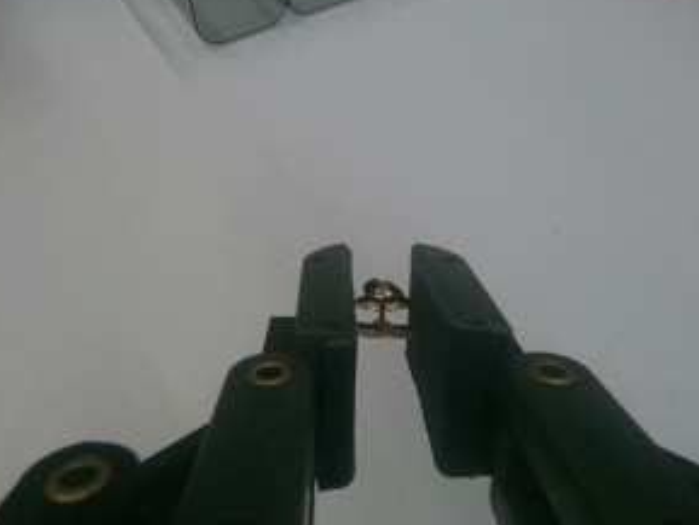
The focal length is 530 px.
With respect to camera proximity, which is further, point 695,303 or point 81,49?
point 81,49

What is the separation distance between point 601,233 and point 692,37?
0.624 ft

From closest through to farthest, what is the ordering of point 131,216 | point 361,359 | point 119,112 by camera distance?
point 361,359, point 131,216, point 119,112

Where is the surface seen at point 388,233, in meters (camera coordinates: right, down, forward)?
(0.018, -0.014, 0.256)

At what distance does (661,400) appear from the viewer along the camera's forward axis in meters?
0.226

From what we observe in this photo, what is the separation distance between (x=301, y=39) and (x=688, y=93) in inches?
9.40

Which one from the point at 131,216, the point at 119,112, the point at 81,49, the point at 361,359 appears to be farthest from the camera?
the point at 81,49

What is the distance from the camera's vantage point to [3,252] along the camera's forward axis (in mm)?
232

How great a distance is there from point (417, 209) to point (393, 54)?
118mm

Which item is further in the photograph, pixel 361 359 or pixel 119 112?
pixel 119 112

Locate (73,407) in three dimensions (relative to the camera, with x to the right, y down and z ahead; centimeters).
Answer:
(-10.8, 5.7, 20.1)

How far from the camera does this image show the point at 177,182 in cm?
26.1

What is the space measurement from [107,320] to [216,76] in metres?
0.159

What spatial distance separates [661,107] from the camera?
318 mm

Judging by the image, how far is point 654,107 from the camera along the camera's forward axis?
1.042 feet

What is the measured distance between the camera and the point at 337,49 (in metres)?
0.323

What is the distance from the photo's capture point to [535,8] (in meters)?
0.360

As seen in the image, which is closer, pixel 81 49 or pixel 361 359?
pixel 361 359

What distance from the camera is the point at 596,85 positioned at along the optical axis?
12.73 inches

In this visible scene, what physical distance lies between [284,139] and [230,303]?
0.101m

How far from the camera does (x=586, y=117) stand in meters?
0.309

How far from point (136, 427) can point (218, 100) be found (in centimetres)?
18.1

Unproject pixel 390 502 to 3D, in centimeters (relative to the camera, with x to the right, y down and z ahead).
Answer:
(1.5, 8.9, 19.6)
